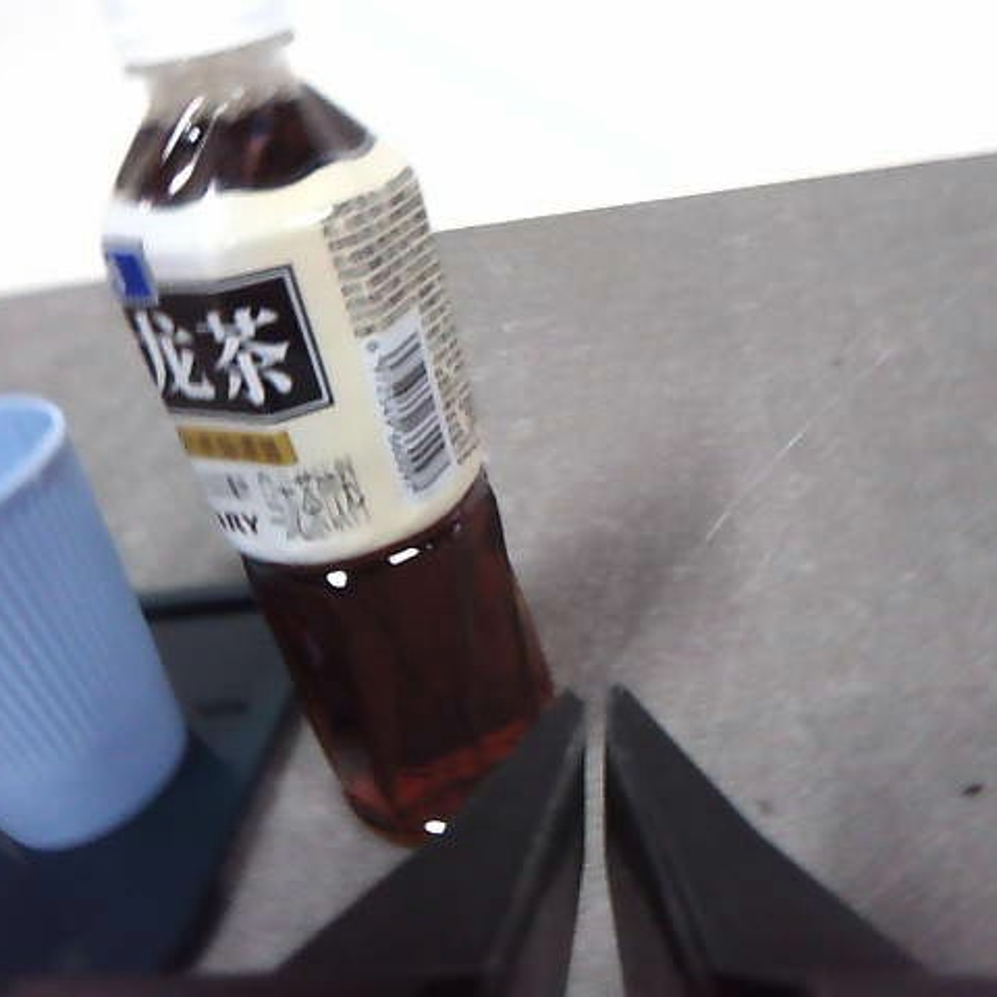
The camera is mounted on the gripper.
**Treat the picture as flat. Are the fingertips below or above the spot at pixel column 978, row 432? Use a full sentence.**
In the picture, the fingertips are below the spot at pixel column 978, row 432.

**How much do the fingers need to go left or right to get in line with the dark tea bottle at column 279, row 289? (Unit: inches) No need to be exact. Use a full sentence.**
Measured sideways from the fingers, the position of the dark tea bottle at column 279, row 289 is 2 in to the left.

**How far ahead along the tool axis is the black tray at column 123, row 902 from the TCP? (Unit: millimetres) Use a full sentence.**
The along-axis distance from the fingertips to the black tray at column 123, row 902 works out to 89 mm.

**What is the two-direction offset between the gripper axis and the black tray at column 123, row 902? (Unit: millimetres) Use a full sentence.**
The sideways and vertical offset from the gripper's axis to the black tray at column 123, row 902 is 124 mm to the left and 118 mm down.

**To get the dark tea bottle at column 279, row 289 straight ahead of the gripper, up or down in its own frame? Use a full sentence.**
To aim directly at the dark tea bottle at column 279, row 289, the end effector must shift, in its own frame, up.

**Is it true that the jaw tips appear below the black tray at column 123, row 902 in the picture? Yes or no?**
No.

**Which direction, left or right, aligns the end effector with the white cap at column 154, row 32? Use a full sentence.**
For alignment with the white cap at column 154, row 32, the direction of travel is left.

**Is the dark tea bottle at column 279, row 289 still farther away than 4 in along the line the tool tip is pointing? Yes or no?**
No

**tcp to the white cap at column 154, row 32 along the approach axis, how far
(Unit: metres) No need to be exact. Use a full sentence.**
Ignoring sideways offset, the white cap at column 154, row 32 is ahead of the fingertips along the gripper's axis by 0.08 m.

